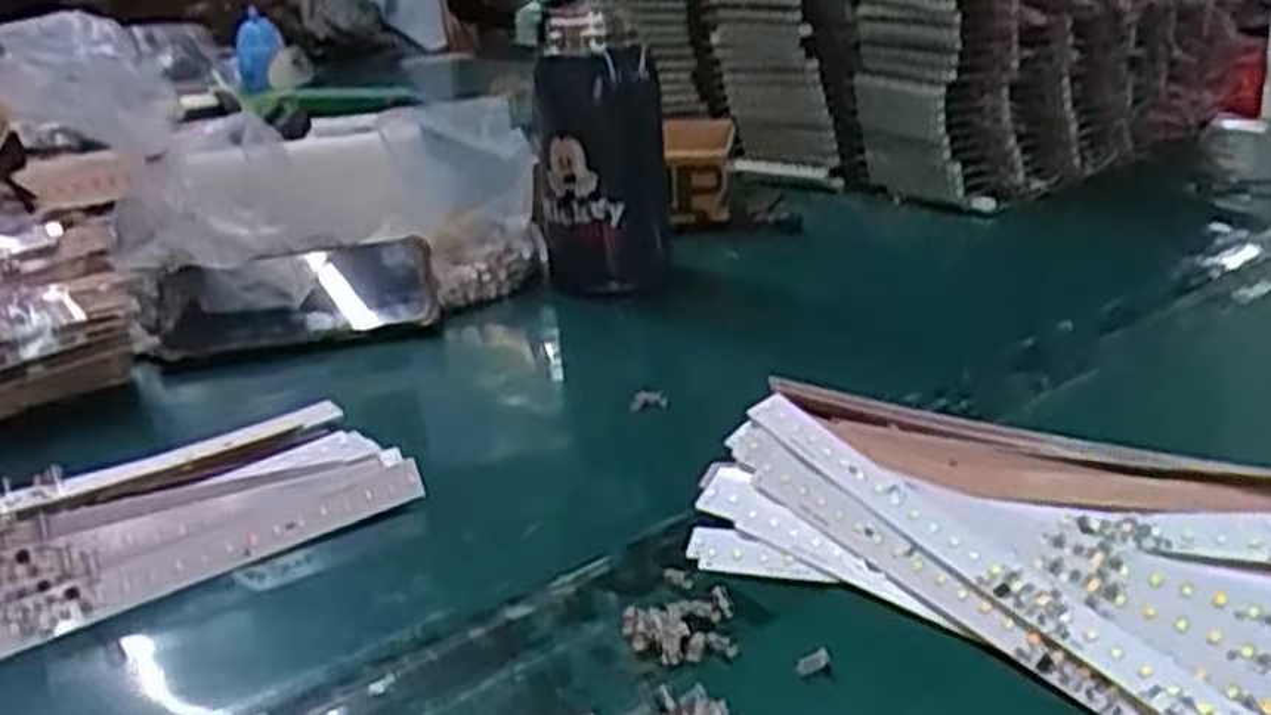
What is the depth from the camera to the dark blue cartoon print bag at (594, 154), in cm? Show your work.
Edges: (591, 53), (613, 293)
Actual span across the view ~ 15.7 cm
Apparent span = sqrt((613 - 591)**2 + (293 - 53)**2) = 241 px
Focal length ~ 1170 px
Depth = focal length * actual span / apparent span = 1170 * 15.7 / 241 = 76.2 cm
